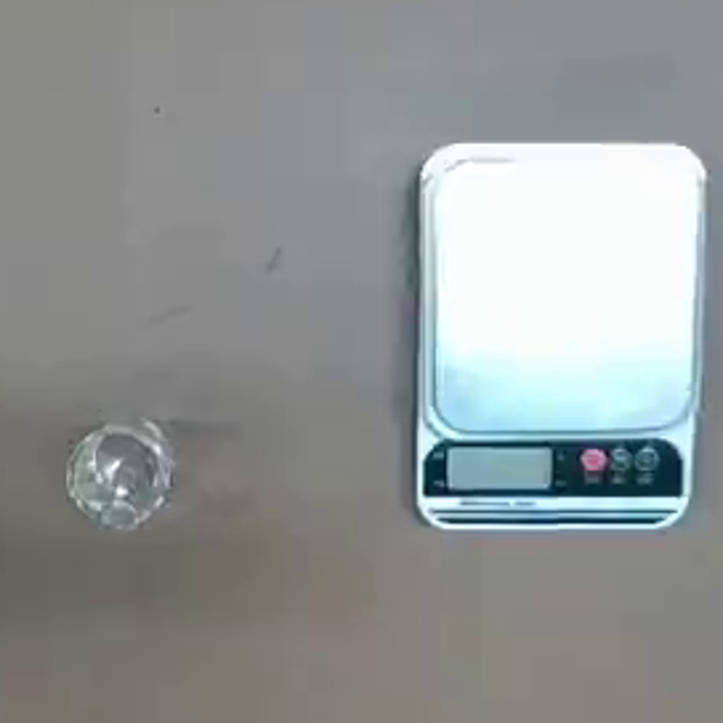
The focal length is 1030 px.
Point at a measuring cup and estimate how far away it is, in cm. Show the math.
Location: (118, 474)
Opposite edges: (120, 423), (120, 530)
Span in the image = 530 - 423 = 107 px
True span ≈ 6.0 cm
Distance = focal length * true span / span in the image = 1030 * 6.0 / 107 = 57.8 cm
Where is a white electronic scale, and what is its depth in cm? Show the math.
Location: (564, 301)
Opposite edges: (555, 529), (563, 144)
Span in the image = sqrt((563 - 555)^2 + (529 - 144)^2) = 385 px
True span ≈ 20.3 cm
Distance = focal length * true span / span in the image = 1030 * 20.3 / 385 = 54.3 cm
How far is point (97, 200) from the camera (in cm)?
55.0
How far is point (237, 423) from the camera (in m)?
0.566
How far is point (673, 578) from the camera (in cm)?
57.4
